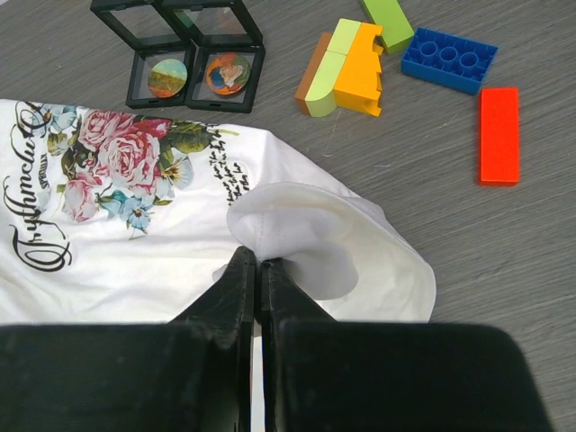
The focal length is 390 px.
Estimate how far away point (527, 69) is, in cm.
30.6
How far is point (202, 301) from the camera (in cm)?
9.3
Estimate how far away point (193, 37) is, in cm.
38.2
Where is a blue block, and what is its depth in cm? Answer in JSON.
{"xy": [446, 60], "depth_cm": 31.4}
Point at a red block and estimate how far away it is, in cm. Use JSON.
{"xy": [499, 99], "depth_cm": 29.4}
